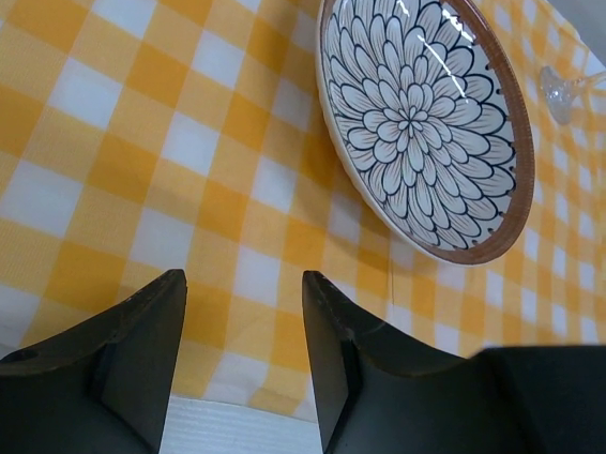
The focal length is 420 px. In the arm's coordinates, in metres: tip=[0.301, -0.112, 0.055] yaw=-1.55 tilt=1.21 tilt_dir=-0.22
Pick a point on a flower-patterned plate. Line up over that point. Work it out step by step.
Flower-patterned plate: at (424, 107)
Where the gripper would land: (200, 292)
Gap right in the picture: about 0.163 m
Gap up in the picture: about 0.138 m
Picture right, in the arm's axes = (cos(yaw), sin(yaw)) = (cos(-1.55), sin(-1.55)) = (0.021, -1.000)
Picture up, in the arm's axes = (-sin(yaw), cos(yaw)) = (1.000, 0.021)
Move = gap right * picture right + gap up * picture up = 0.163 * (0.021, -1.000) + 0.138 * (1.000, 0.021) = (0.141, -0.160) m
Target = tip + move = (0.301, -0.112) + (0.141, -0.160) = (0.442, -0.272) m
Distance to move = sqrt(0.141^2 + (-0.160)^2) = 0.213 m
Lined up before the move (within 0.02 m)? 0.213 >= 0.02, so no
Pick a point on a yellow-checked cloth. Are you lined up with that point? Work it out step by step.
Yellow-checked cloth: at (124, 129)
Where the gripper would land: (200, 292)
Gap right in the picture: about -0.039 m
Gap up in the picture: about 0.070 m
Picture right, in the arm's axes = (cos(yaw), sin(yaw)) = (cos(-1.55), sin(-1.55)) = (0.021, -1.000)
Picture up, in the arm's axes = (-sin(yaw), cos(yaw)) = (1.000, 0.021)
Move = gap right * picture right + gap up * picture up = -0.039 * (0.021, -1.000) + 0.070 * (1.000, 0.021) = (0.069, 0.040) m
Target = tip + move = (0.301, -0.112) + (0.069, 0.040) = (0.370, -0.072) m
Distance to move = sqrt(0.069^2 + 0.040^2) = 0.080 m
Lined up (within 0.02 m)? 0.080 >= 0.02, so no
